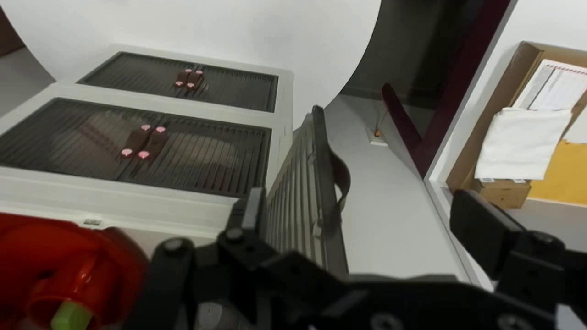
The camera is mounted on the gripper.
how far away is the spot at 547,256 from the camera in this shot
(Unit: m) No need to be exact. Approximately 0.11 m.
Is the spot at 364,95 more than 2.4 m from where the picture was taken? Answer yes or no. No.
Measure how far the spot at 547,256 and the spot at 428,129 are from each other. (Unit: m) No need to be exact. Approximately 1.08 m.
